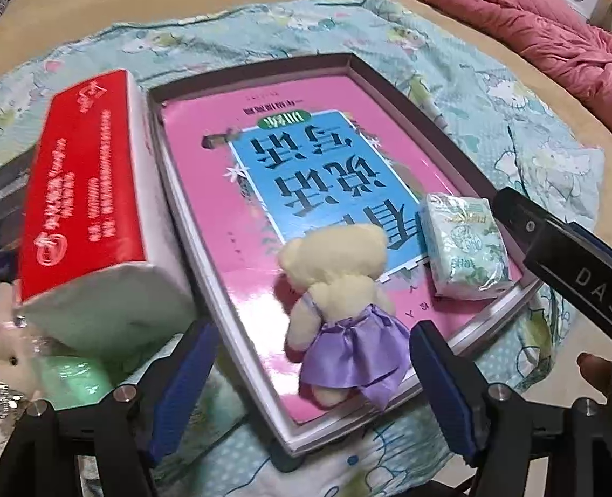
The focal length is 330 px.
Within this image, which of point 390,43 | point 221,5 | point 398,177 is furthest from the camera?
point 221,5

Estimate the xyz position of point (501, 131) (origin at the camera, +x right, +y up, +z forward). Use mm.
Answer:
(227, 136, 320)

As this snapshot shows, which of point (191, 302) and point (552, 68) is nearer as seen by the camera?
point (191, 302)

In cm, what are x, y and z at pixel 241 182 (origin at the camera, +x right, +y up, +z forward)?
(-4.8, 4.9, 24.2)

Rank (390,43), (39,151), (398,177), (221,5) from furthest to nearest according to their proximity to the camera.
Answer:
(221,5) → (390,43) → (398,177) → (39,151)

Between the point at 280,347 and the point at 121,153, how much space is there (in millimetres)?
138

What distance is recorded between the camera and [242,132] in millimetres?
271

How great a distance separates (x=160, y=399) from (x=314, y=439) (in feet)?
0.32

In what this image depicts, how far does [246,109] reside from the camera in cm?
28.6

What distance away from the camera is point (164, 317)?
0.16 metres

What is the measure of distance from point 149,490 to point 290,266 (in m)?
0.14

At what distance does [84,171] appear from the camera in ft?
0.45

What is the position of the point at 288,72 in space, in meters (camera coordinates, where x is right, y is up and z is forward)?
(-0.019, 0.184, 0.312)

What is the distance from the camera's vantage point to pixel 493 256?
0.20 meters

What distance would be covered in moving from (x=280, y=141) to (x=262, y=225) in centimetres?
8.7

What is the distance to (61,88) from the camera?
31.5 cm

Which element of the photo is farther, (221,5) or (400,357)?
(221,5)

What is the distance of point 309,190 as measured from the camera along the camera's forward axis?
24.5cm

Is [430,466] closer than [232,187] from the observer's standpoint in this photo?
Yes

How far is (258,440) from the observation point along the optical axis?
15.8cm

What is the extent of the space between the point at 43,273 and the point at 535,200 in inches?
14.99

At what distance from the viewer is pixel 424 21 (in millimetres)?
447

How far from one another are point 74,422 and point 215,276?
0.482 ft
